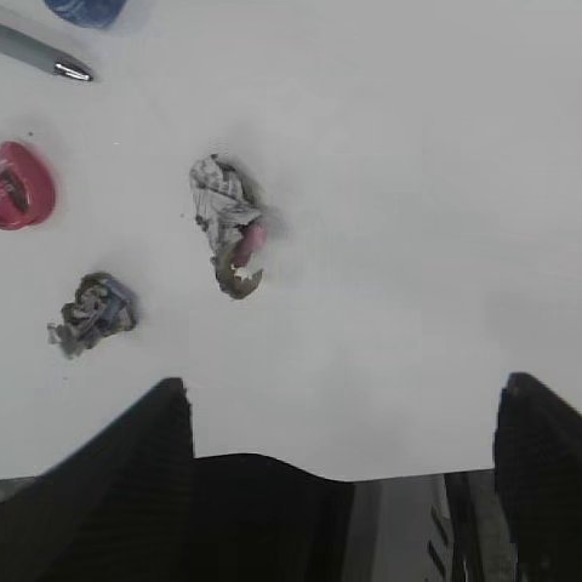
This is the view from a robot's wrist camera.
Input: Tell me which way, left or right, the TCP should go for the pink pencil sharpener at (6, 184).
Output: left
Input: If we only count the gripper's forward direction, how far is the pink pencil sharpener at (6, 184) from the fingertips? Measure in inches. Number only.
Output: 7.6
